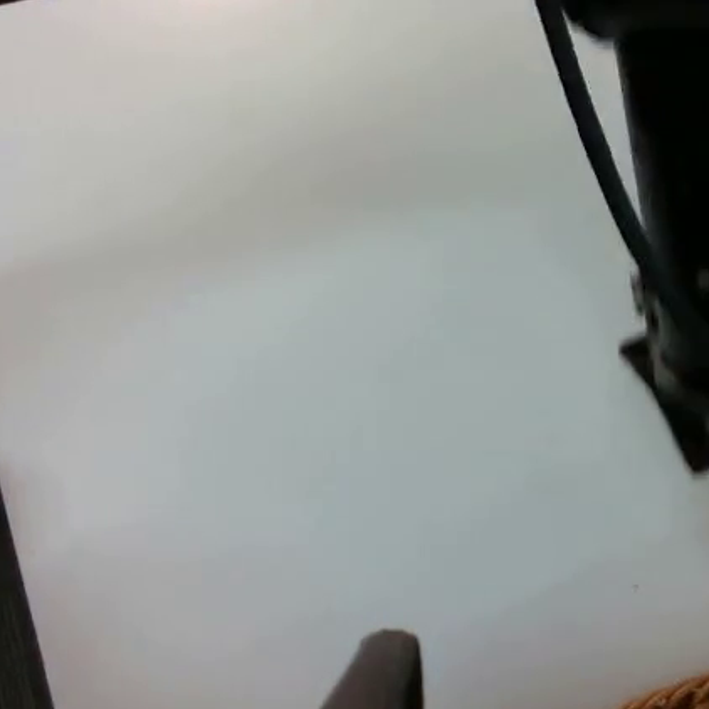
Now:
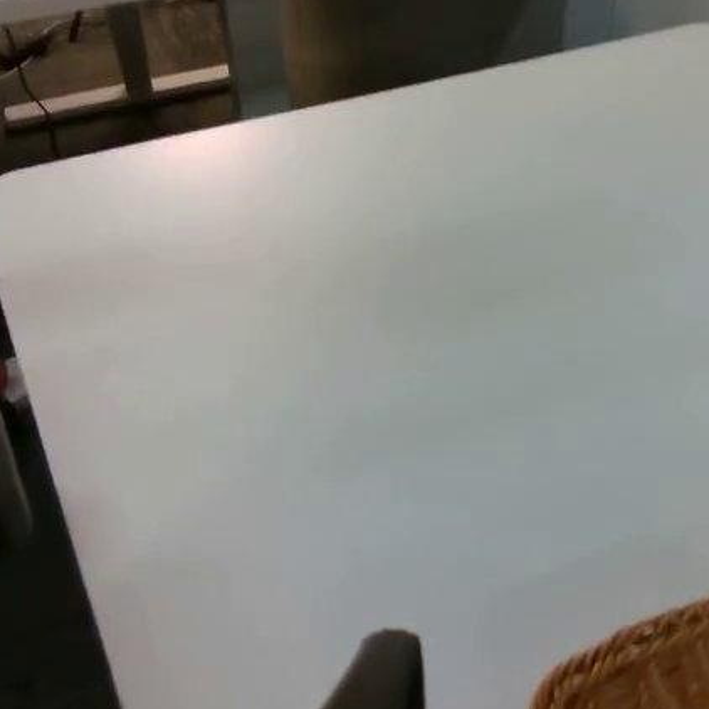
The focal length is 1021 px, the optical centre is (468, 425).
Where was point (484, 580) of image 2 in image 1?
[476, 590]
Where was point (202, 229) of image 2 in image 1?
[166, 108]
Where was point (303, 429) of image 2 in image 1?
[277, 386]
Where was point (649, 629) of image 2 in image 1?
[660, 701]
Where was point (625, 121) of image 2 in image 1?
out of view
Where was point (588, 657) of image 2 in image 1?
out of view
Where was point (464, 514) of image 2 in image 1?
[457, 505]
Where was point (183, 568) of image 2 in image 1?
[136, 563]
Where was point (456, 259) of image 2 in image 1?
[464, 161]
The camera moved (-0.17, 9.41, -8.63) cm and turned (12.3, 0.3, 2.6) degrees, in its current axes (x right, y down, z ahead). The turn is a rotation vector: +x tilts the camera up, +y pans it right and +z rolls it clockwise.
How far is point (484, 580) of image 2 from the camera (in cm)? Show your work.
Match in image 1: (476, 590)
Lens distortion: small
With the camera's turn undone = (476, 590) rotated by (-12.3, -0.3, -2.6) degrees = (484, 826)
Parallax in y = 826 − 580 = 246 px
Pixels from centre = 826 − 425 = 401 px
Depth = (focal length × move down − pixels from centre × move ahead) ÷ parallax = (1021 × 9.41 − 401 × (-8.63)) ÷ 246 = (9607.61 − (-3460.63)) ÷ 246 = 13068.24 ÷ 246 = 53.1 cm
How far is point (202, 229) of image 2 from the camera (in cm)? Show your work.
Match in image 1: (166, 108)
Lens distortion: small
With the camera's turn undone = (166, 108) rotated by (-12.3, -0.3, -2.6) degrees = (164, 350)
Parallax in y = 350 − 229 = 121 px
Pixels from centre = 350 − 425 = -75 px
Depth = (focal length × move down − pixels from centre × move ahead) ÷ parallax = (1021 × 9.41 − (-75) × (-8.63)) ÷ 121 = (9607.61 − 647.25) ÷ 121 = 8960.36 ÷ 121 = 74.1 cm
